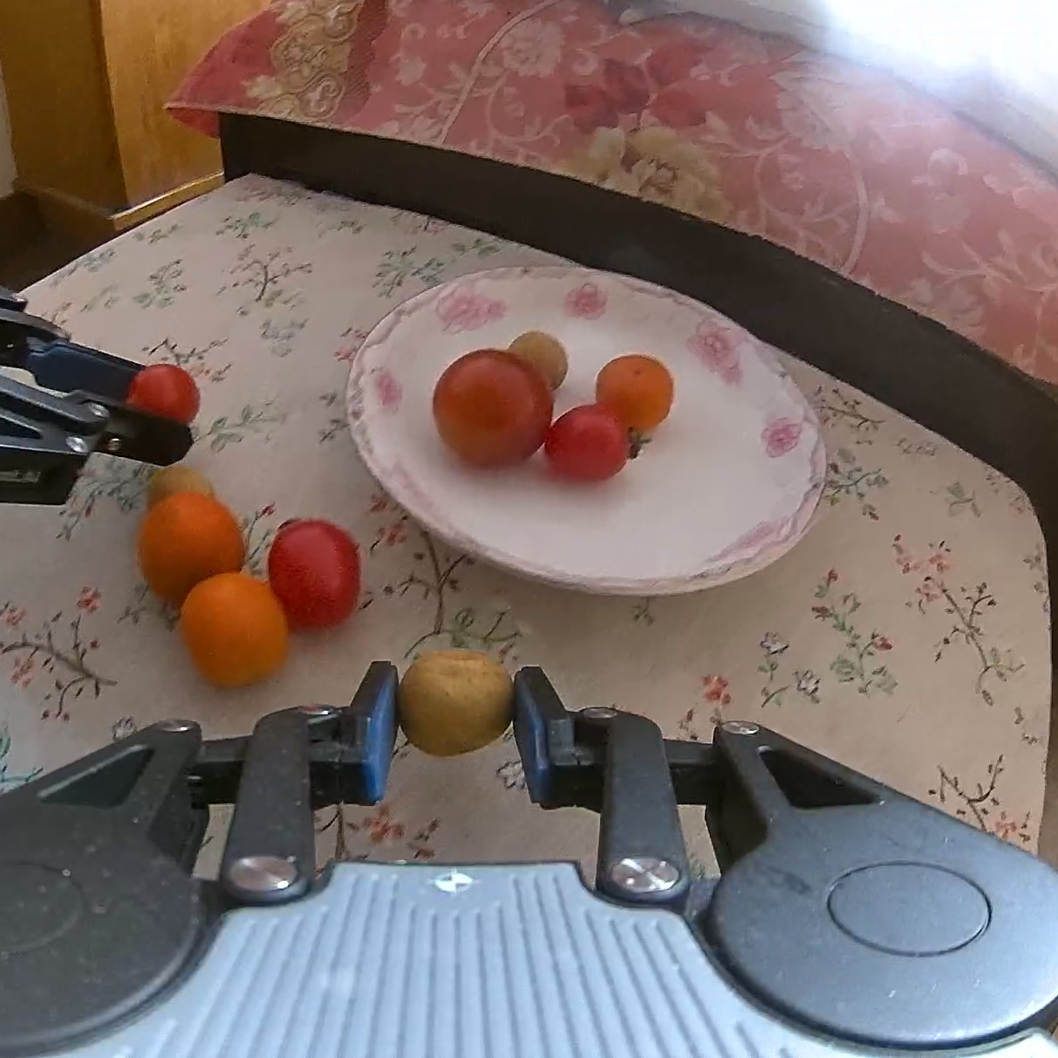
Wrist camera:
If this image were mirrored top-to-bottom, would the yellow-brown round fruit at pixel (453, 697) then be to the left or right of the tan round fruit at pixel (167, 481)?
Answer:
right
Once the image is turned upside down by a half-turn rotation, is the tan round fruit at pixel (167, 481) on the right or left of the yellow-brown round fruit at pixel (453, 697)?
Answer:
right
Assuming grippers parked at each side edge of the image and the closer one picks things up, will the right gripper pick up the flowered white plate at pixel (725, 485)?
Answer:
yes
After turning this image 90 degrees to the left, is the flowered white plate at pixel (725, 485) in the top or bottom half?
Answer:
top
